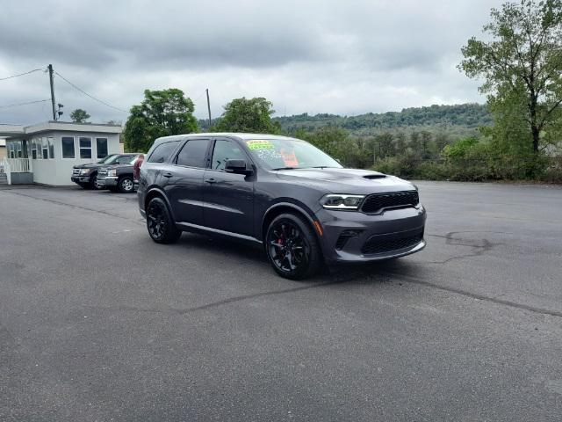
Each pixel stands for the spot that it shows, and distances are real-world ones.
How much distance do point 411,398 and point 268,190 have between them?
327cm

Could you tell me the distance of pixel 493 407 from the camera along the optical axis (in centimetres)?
270

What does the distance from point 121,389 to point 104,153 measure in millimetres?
27021

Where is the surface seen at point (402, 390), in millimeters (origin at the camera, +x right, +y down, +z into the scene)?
(764, 1128, 2893)

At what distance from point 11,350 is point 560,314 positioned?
4654 millimetres

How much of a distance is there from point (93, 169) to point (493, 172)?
70.7ft

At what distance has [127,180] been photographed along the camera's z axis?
20094 millimetres

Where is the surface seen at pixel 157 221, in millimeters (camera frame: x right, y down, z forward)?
(-2062, 183, 7695)

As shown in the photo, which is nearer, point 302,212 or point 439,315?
point 439,315

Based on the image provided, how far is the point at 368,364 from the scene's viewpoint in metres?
3.25

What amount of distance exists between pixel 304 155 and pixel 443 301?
288 centimetres

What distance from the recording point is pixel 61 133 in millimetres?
26156

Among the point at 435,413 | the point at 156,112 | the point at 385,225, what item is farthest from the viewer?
the point at 156,112

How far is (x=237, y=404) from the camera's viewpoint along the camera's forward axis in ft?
9.05

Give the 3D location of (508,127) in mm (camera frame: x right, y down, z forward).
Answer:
(12282, -4472, 24812)

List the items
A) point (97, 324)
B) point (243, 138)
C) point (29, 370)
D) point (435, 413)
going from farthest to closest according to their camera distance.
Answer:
point (243, 138), point (97, 324), point (29, 370), point (435, 413)

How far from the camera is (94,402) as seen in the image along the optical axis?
2799 mm

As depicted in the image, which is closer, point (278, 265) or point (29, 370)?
point (29, 370)

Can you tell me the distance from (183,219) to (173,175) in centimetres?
70

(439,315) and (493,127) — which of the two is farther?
(493,127)

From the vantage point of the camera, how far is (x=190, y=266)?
19.9ft

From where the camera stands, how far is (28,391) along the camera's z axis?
9.61 feet

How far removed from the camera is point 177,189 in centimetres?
705
